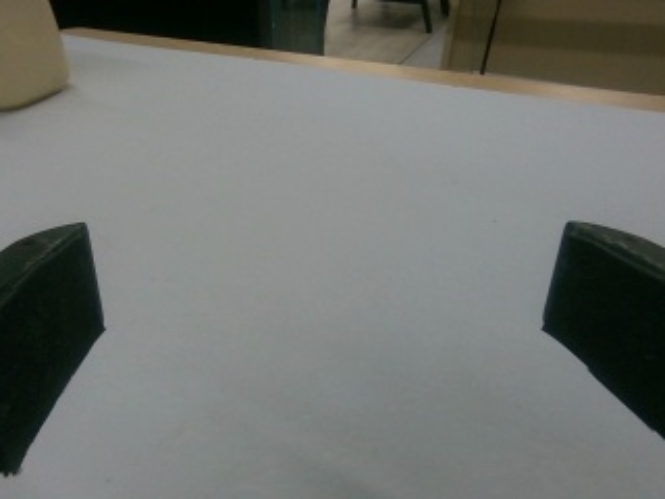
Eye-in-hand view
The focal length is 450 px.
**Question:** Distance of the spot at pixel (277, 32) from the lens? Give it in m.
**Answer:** 1.663 meters

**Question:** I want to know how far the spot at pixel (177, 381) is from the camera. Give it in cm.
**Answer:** 16.5 centimeters

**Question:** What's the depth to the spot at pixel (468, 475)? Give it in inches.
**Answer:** 5.6 inches

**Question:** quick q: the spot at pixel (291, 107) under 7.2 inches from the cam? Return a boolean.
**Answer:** false

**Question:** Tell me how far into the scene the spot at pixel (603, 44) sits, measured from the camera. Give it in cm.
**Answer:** 136.0 centimeters

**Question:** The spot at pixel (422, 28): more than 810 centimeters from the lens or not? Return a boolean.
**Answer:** false

